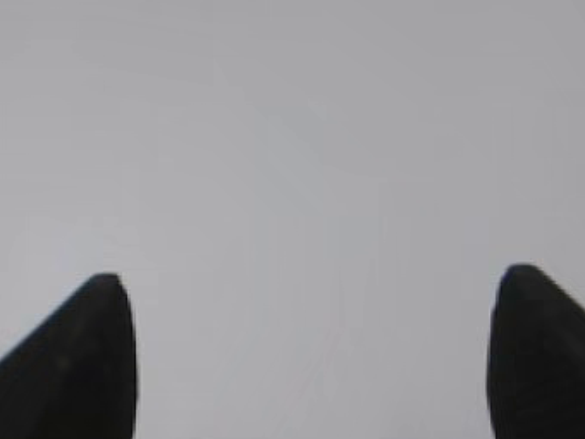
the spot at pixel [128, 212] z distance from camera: 373 mm
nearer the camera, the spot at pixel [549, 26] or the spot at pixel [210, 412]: the spot at pixel [210, 412]
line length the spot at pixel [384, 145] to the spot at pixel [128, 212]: 121 mm
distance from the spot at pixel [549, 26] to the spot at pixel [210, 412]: 259 mm
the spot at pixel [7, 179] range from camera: 377 mm
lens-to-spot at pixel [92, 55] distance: 410 mm
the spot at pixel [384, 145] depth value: 394 mm
